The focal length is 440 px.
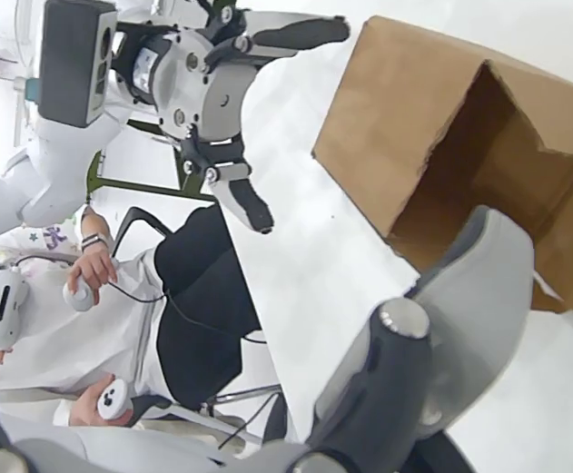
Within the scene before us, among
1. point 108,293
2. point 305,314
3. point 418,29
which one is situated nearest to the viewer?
point 418,29

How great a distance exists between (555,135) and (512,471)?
0.174 meters

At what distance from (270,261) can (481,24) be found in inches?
11.68

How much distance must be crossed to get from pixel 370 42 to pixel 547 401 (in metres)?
0.185

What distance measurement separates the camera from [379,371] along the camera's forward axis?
0.257ft

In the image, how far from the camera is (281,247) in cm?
46.1

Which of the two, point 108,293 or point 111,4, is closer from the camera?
point 111,4

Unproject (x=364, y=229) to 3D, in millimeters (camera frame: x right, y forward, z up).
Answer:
(57, 347, 8)

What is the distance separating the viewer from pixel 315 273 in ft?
1.332

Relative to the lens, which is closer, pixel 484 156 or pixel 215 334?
pixel 484 156

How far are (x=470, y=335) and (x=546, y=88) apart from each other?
0.372 feet

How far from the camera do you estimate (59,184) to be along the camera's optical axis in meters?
0.494

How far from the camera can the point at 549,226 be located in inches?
8.83

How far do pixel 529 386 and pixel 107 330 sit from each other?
806mm

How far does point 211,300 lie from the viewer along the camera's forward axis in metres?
0.788

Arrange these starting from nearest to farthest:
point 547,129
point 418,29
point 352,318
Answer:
point 547,129, point 418,29, point 352,318

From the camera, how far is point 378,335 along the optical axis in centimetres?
8.4

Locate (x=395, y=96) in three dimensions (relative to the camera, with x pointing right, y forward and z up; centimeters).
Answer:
(4.7, 19.6, 6.2)

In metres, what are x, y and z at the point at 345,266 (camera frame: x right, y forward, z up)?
(0.045, 0.367, -0.021)

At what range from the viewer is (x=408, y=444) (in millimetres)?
75

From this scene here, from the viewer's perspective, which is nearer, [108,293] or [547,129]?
[547,129]

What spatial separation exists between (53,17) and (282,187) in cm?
30.3

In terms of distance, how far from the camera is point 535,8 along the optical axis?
231 millimetres
